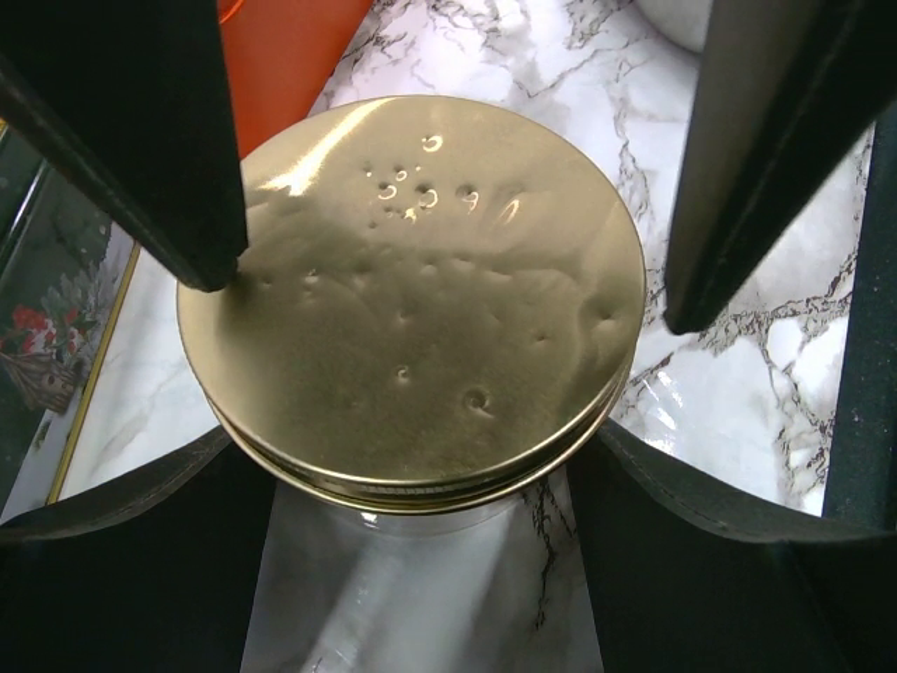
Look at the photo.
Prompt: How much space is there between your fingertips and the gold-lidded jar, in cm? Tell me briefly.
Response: Approximately 6.5 cm.

